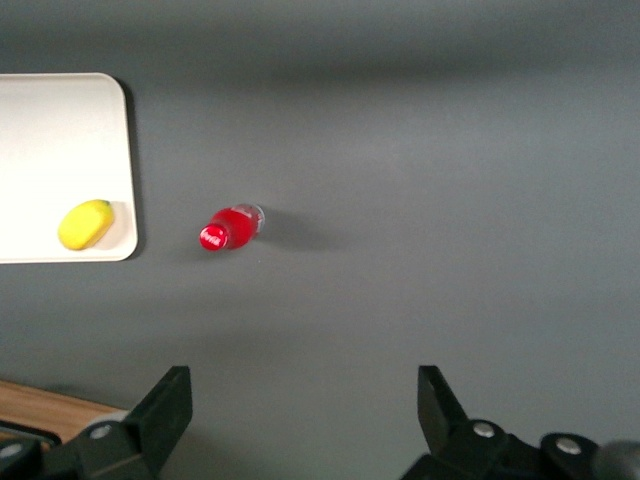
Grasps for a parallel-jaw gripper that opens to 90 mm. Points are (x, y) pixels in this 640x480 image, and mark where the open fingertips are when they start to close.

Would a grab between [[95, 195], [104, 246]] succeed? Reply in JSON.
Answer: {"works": true}

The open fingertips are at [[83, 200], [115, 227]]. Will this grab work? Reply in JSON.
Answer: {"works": true}

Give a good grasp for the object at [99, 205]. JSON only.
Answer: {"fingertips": [[69, 202], [110, 247]]}

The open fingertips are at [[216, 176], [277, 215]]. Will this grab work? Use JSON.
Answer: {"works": false, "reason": "misses"}

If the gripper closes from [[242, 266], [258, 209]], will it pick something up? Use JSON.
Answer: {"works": false, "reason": "misses"}

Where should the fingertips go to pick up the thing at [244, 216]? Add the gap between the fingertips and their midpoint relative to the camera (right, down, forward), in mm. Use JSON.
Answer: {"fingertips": [[215, 210], [238, 252]], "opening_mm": 52, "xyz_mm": [-107, -10, 421]}

